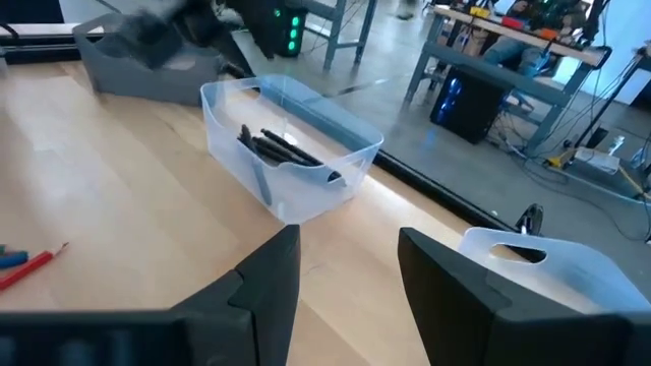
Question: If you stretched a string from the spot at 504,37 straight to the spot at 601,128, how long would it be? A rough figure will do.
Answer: About 116 centimetres

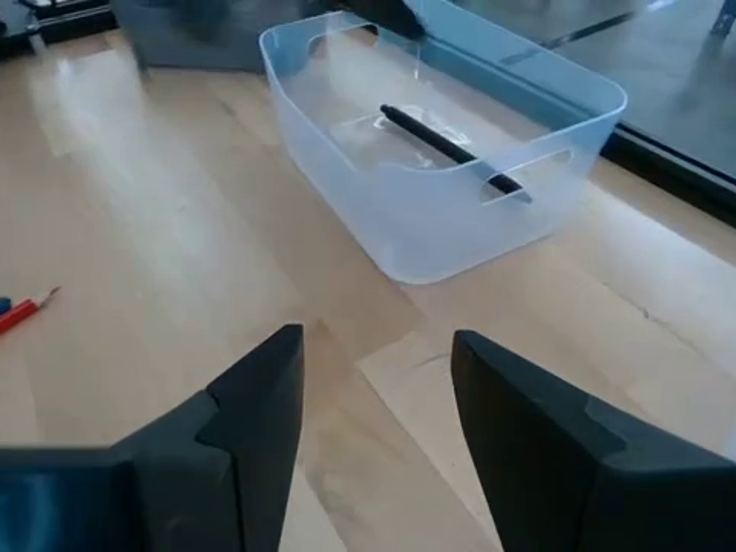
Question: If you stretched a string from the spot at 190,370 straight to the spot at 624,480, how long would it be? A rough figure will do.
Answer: About 21 centimetres

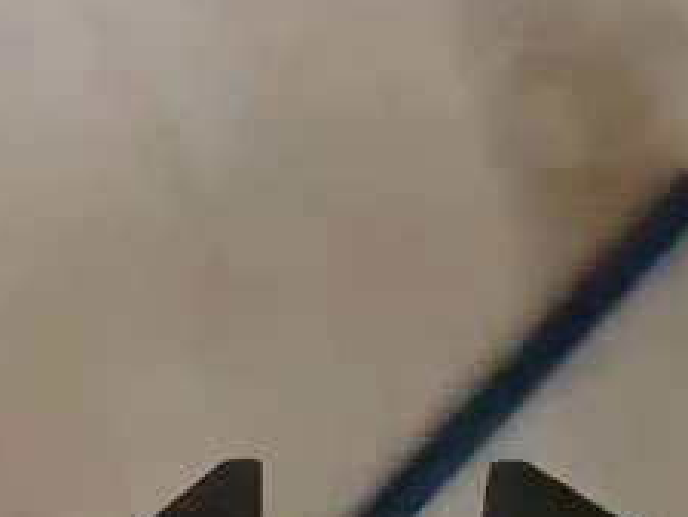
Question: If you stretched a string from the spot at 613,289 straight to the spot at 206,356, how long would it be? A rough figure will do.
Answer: About 7 centimetres

